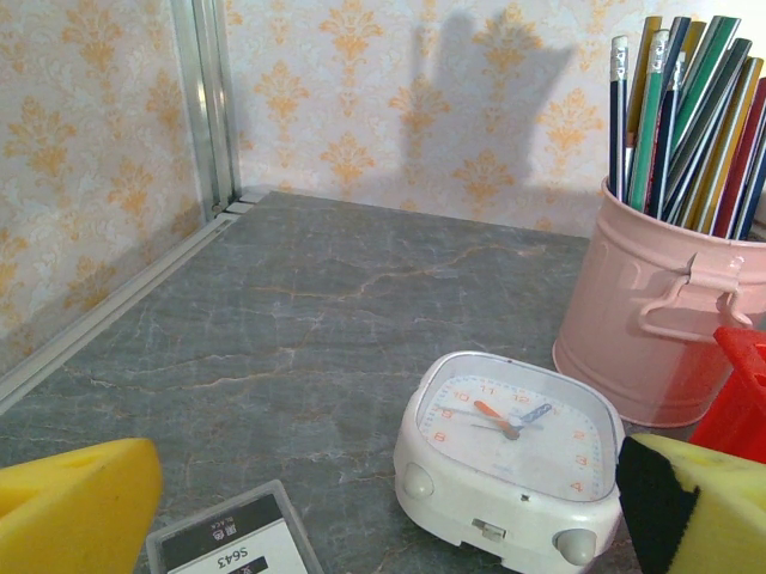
> If the small labelled case at column 233, row 544 were nudged away from the picture's centre line, which way would it travel, right or left?
left
> A card covers exactly one half of the image, right or left. Which half must it be if the part of the small labelled case at column 233, row 544 is showing?
right
> Which direction, left or right, do you sweep the white alarm clock to get it closer to the gripper, as the camera sees it?
left
> I want a half-size crop that excludes the white alarm clock. Which half do I discard, right or left?
right
